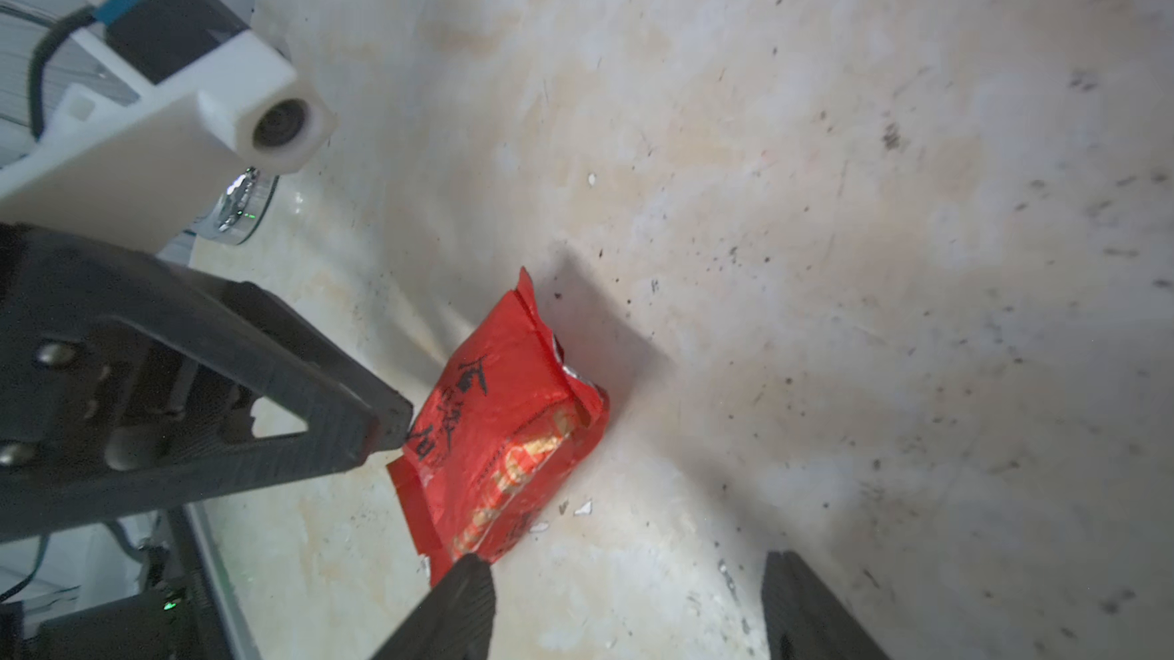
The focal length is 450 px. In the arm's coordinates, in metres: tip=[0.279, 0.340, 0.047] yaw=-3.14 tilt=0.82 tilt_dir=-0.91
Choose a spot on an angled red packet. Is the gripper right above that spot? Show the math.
Angled red packet: pixel (508, 423)
Going straight down, the gripper lands at: (699, 523)
Offset right in the image: about -0.048 m
Offset up in the image: about 0.024 m
Image right, in the arm's axes = (cos(yaw), sin(yaw)) = (cos(-3.14), sin(-3.14)) = (-1.000, -0.002)
Image up, in the arm's axes = (-sin(yaw), cos(yaw)) = (0.002, -1.000)
Move = offset right * image right + offset up * image up = -0.048 * (-1.000, -0.002) + 0.024 * (0.002, -1.000) = (0.048, -0.024) m
Goal = tip + move = (0.279, 0.340) + (0.048, -0.024) = (0.327, 0.316) m
Length of the move = sqrt(0.048^2 + (-0.024)^2) = 0.054 m
Lined up (within 0.02 m)? 0.054 >= 0.02, so no
